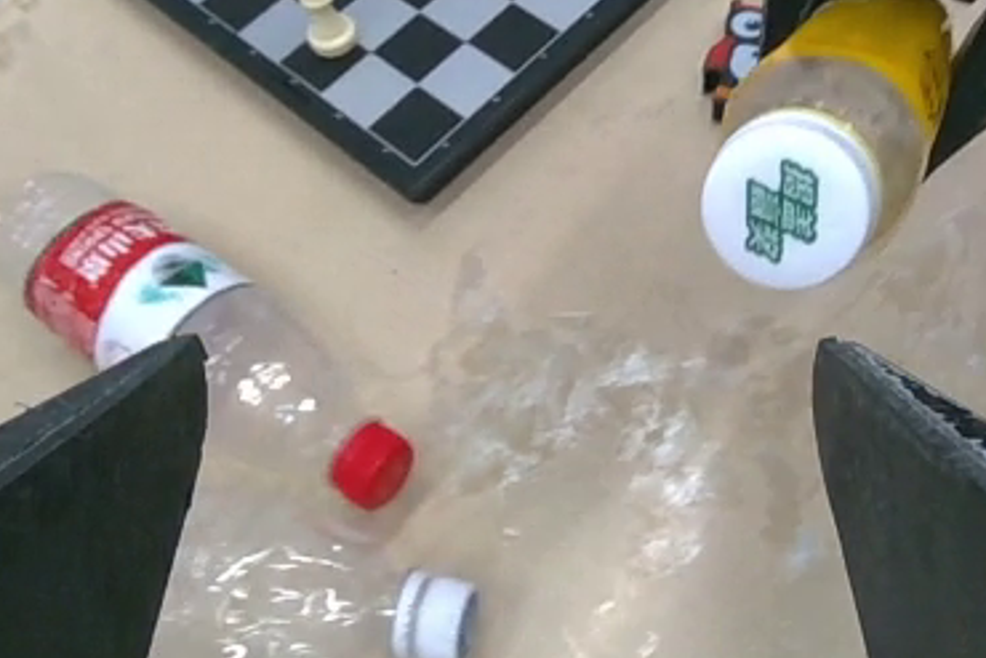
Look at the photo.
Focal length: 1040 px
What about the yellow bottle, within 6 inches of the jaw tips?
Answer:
Yes
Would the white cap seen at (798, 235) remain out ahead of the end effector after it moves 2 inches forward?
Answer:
No
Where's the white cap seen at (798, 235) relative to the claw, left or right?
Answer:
right
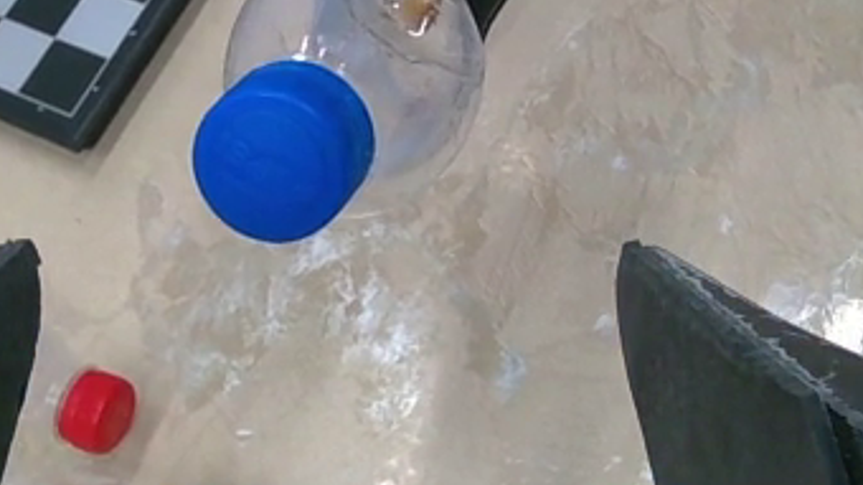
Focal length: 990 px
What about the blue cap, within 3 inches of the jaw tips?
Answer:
Yes
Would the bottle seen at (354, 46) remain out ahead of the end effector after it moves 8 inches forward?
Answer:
No
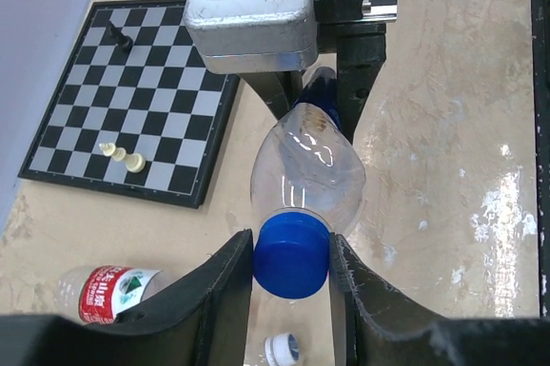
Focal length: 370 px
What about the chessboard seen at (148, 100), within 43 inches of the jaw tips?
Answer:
Yes
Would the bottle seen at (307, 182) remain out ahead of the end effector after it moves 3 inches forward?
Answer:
No
